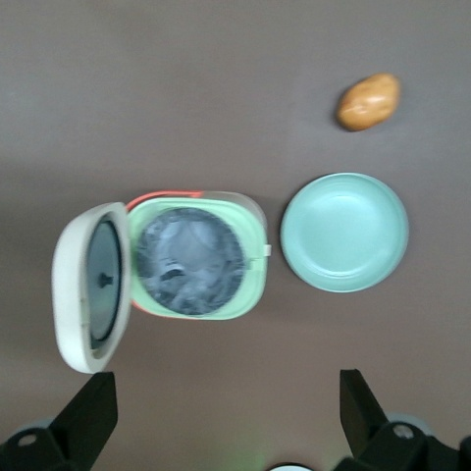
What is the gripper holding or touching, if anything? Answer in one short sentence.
The gripper's black fingers are open and don't appear to be holding anything.
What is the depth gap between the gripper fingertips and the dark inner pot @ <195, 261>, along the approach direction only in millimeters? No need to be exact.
315
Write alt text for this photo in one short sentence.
An open toy-like cooker, a light teal plate and a potato-like object sit on a plain grey-brown surface, seen from above.
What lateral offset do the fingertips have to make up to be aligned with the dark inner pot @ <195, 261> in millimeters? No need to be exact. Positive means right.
-66
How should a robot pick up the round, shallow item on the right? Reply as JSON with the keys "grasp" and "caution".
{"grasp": "Pinch the rim from one side, with one finger inside the edge and one outside.", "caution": "Grip gently and keep it level so it doesn't slip or tip."}
